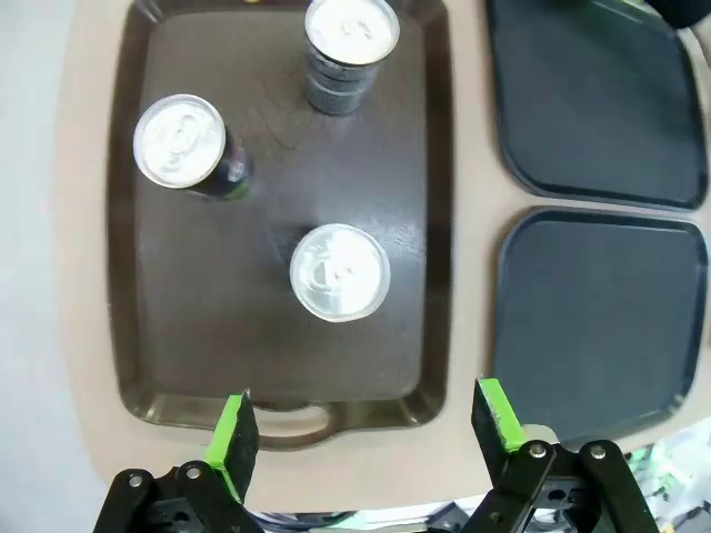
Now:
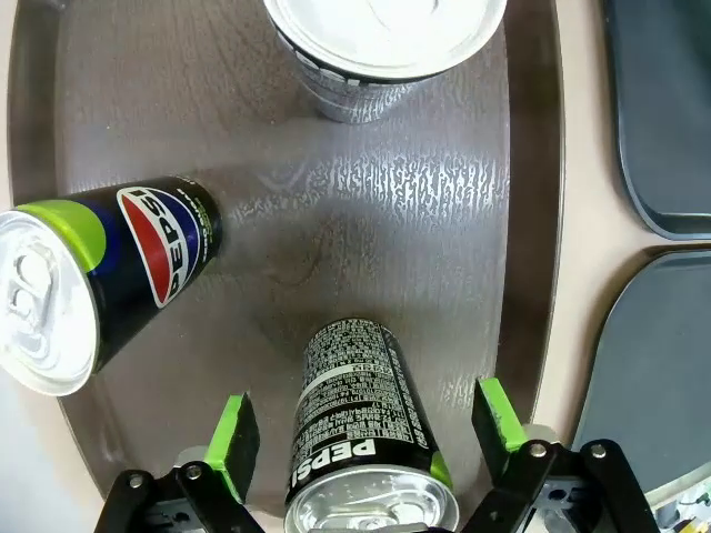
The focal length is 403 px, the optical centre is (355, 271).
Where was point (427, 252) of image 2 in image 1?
[371, 194]
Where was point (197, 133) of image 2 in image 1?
[238, 112]
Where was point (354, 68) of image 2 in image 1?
[339, 58]
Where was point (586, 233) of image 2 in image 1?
[479, 193]
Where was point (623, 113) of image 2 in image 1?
[505, 119]
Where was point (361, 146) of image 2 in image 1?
[335, 128]
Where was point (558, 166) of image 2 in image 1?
[452, 142]
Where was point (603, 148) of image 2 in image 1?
[490, 140]
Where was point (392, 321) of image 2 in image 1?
hidden
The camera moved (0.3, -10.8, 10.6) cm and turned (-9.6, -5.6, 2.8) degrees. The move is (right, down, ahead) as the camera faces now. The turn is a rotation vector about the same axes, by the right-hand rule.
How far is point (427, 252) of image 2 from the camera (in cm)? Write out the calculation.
Match in image 1: (371, 194)
Lens distortion: small
Without the rotation = (371, 194) rotated by (9.6, 5.6, -2.8) degrees = (407, 118)
Shift in y = 118 - 252 = -134 px
Pixels from centre = 118 - 271 = -153 px
Depth = (focal length × move down - pixels from centre × move ahead) / shift = (403 × (-10.8) - (-153) × 10.6) / (-134) = (-4352.4 - (-1621.8)) / (-134) = -2730.6 / (-134) = 20.4 cm
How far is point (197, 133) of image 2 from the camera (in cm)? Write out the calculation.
Match in image 1: (238, 112)
Lens distortion: too large to triangulate
Depth by eye ≈ 18.0 cm
